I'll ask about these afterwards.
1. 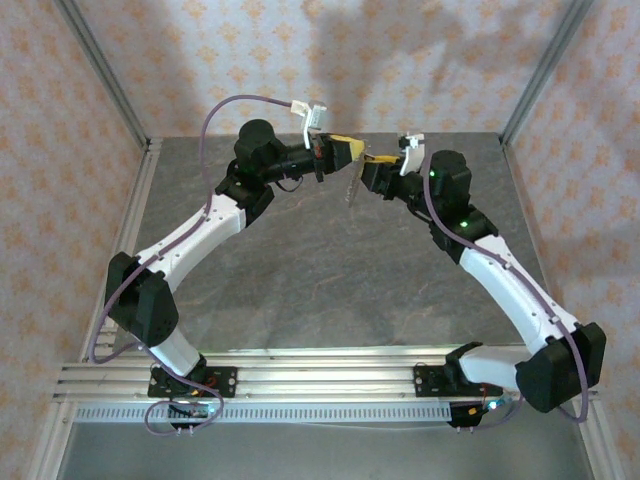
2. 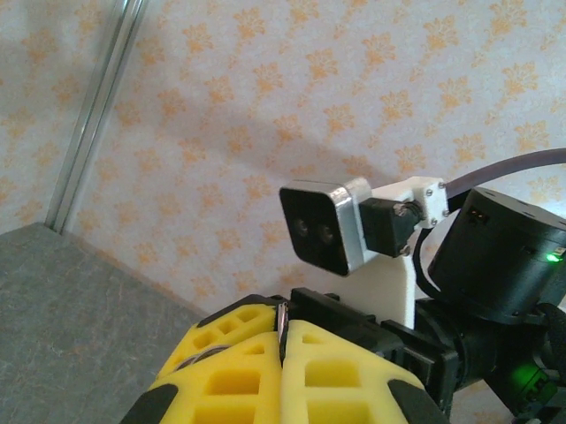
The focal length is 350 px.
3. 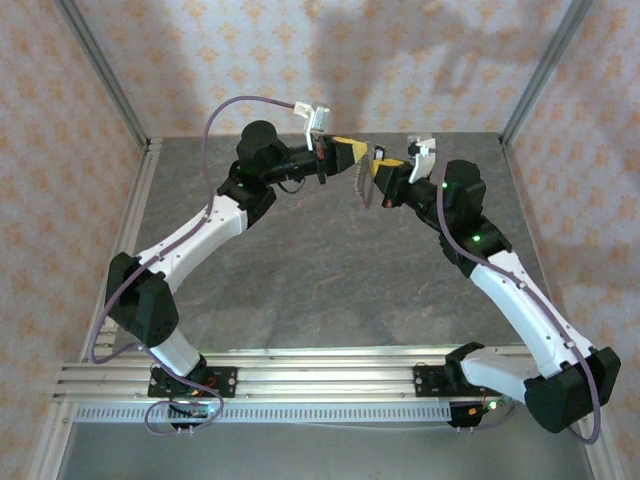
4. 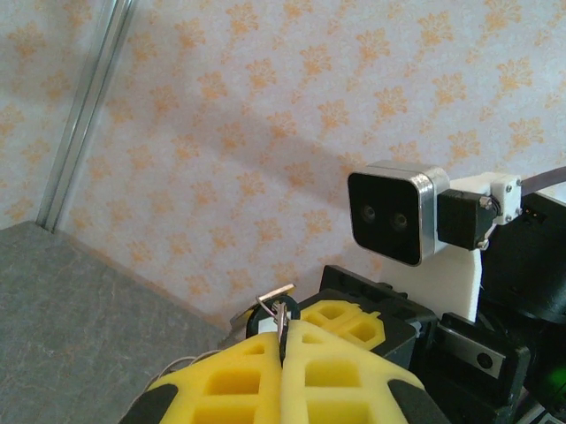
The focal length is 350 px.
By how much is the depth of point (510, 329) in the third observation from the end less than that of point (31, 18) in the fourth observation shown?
26.5 centimetres

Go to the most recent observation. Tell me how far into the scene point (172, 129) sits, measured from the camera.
64.8 centimetres

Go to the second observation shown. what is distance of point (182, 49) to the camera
61.4 centimetres

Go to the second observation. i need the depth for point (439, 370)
13.9 centimetres

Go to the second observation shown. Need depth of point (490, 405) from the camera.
68.8 centimetres

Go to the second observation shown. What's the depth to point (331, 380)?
7.2 centimetres

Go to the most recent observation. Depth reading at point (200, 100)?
62.5 centimetres

